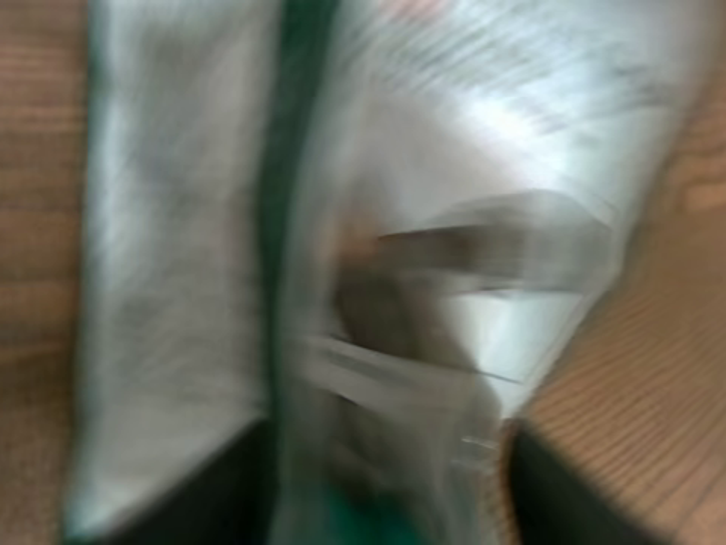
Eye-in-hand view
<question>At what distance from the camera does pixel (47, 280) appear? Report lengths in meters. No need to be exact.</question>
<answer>Maybe 0.17m.</answer>
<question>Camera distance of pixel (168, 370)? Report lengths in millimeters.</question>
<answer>Around 173mm.</answer>
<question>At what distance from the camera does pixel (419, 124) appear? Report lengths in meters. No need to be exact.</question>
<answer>It's roughly 0.26m from the lens.</answer>
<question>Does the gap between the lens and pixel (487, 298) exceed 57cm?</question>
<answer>No</answer>
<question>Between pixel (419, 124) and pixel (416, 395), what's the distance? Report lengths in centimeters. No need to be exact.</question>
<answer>It comes to 14cm.</answer>
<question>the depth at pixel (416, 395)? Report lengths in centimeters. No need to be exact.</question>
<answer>The depth is 21cm.</answer>
